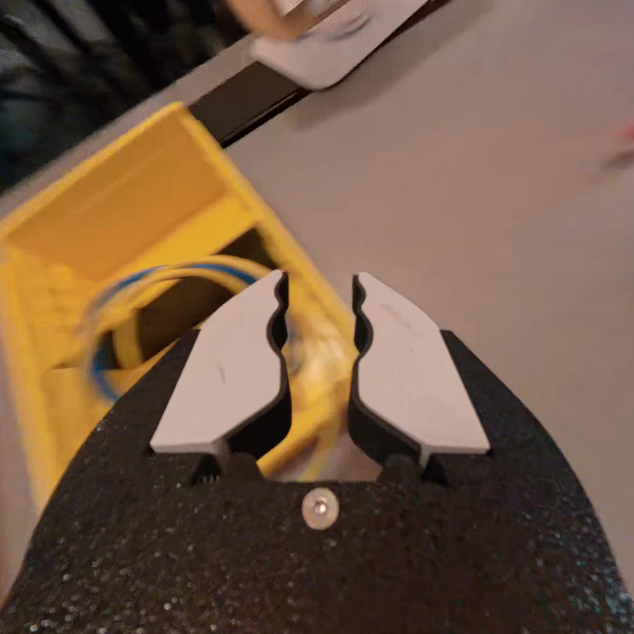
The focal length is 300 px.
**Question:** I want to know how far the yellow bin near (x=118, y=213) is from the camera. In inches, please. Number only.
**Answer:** 12.3

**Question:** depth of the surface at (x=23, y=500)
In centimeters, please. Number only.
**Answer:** 31.5

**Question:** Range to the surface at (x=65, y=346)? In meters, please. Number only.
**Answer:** 0.265

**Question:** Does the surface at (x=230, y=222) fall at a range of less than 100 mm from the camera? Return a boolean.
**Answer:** false

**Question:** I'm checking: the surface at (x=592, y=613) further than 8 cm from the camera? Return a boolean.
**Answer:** false

